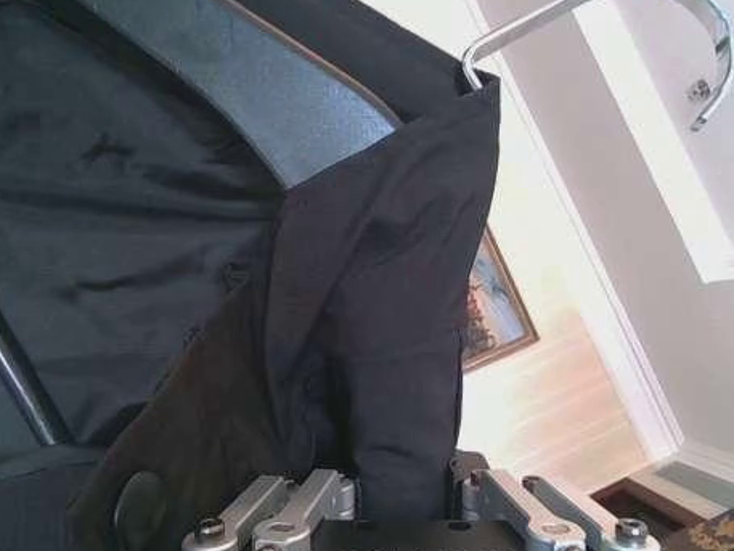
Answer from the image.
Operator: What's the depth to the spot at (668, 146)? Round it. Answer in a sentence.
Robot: Its depth is about 278 cm.
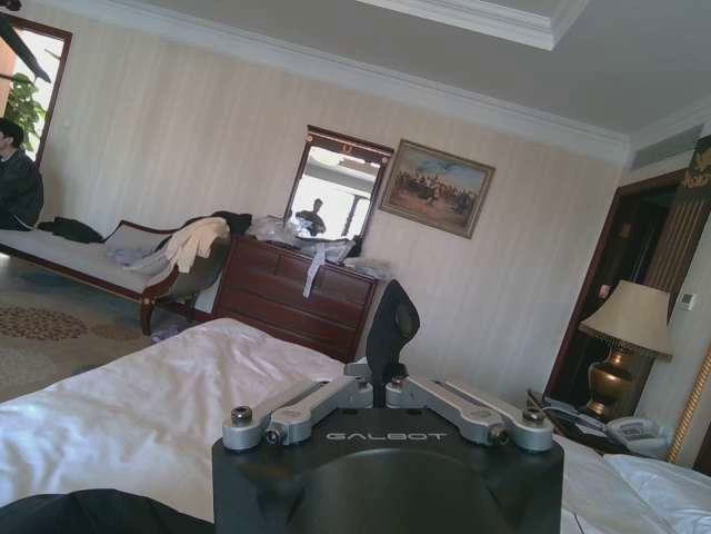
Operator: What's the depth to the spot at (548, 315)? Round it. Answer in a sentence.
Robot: Its depth is about 357 cm.
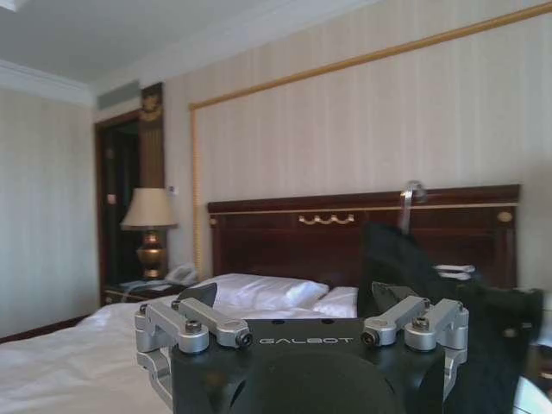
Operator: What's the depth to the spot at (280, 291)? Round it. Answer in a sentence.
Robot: Its depth is about 188 cm.
